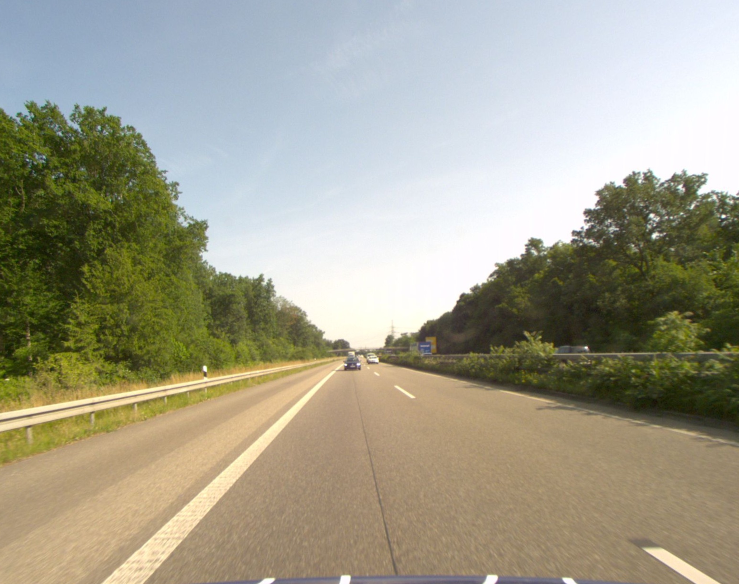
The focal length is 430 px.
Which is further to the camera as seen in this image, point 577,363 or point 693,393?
point 577,363

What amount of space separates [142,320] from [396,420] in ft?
90.1

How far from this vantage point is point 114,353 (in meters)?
30.4

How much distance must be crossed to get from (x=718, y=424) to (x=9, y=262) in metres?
41.0

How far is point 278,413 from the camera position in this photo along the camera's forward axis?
1230 centimetres

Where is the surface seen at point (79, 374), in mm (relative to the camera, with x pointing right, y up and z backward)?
(-11009, -3130, -15512)

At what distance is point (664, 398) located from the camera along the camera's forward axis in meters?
9.75

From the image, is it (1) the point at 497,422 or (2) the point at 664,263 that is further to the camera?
(2) the point at 664,263

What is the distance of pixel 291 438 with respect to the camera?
8.57 meters

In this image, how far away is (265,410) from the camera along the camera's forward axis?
13256 millimetres

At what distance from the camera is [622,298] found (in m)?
53.4

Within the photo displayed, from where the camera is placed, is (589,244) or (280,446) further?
(589,244)

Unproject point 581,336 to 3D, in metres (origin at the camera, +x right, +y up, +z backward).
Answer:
(33.26, -7.43, -70.12)

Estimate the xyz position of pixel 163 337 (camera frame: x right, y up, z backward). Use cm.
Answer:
(-1927, -433, -3906)

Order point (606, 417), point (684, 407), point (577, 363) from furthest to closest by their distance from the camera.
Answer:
point (577, 363)
point (606, 417)
point (684, 407)

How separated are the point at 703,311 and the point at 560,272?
77.9 ft

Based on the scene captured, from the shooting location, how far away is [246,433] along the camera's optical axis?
9.20m

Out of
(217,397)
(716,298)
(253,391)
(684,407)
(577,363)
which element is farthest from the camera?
(716,298)

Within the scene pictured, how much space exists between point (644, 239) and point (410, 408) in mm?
51113

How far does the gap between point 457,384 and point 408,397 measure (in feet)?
19.6

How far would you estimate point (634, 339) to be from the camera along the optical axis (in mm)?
52873

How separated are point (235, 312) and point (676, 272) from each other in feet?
198

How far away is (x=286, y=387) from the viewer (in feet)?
74.5
